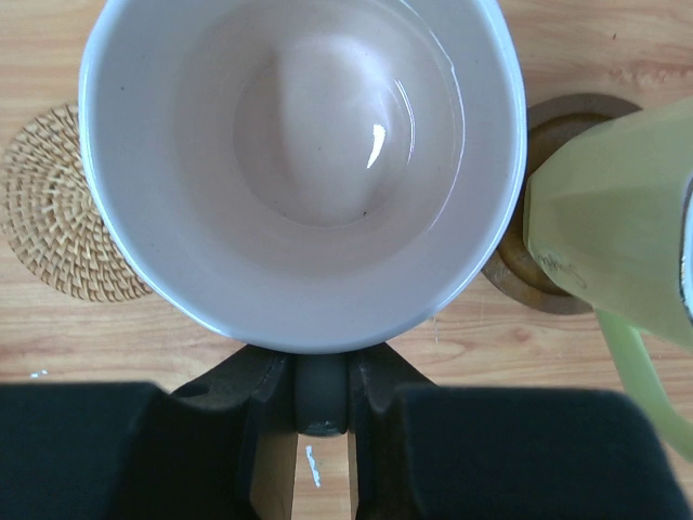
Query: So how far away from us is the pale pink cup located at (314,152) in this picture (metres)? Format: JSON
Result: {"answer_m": 0.130}
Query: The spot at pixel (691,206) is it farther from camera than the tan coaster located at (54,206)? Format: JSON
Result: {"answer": false}
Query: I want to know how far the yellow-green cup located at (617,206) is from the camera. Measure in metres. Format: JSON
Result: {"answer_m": 0.121}
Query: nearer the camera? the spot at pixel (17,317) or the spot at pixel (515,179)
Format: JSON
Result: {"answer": "spot at pixel (515,179)"}
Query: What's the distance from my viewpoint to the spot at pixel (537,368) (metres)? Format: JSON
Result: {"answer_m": 0.231}
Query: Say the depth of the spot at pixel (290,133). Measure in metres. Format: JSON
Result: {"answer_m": 0.129}
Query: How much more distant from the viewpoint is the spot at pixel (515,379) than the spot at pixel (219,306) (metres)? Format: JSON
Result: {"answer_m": 0.137}
